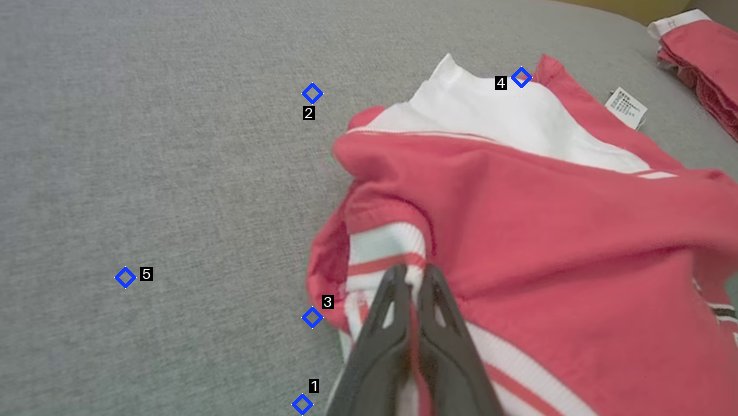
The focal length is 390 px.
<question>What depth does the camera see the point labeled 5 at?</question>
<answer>The point labeled 5 sits about 12.6 centimetres away.</answer>
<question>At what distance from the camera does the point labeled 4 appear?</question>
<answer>It's 25.2 centimetres away.</answer>
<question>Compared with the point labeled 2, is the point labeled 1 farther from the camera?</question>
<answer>nope</answer>
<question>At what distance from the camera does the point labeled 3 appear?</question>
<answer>It's about 13.0 centimetres away.</answer>
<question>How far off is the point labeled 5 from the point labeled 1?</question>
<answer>They're about 6.8 centimetres apart.</answer>
